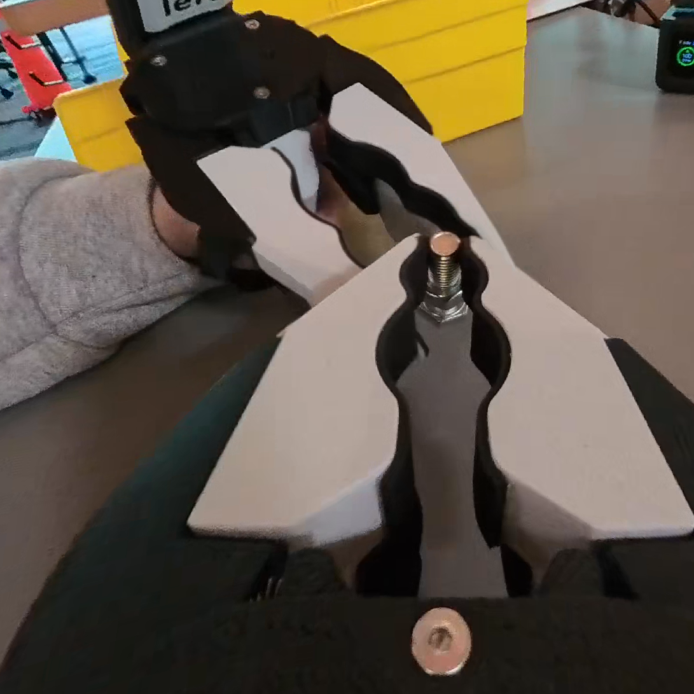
Measured point to point, pixel column 28, row 55 and the bolt @ column 444, row 270 are 385 centimetres apart.
The estimated depth of the bolt @ column 444, row 270 from the camera is 13 centimetres.
The distance from the camera to pixel column 28, row 55 is 313 centimetres.
The camera depth at pixel column 218, row 539 is 7 centimetres.
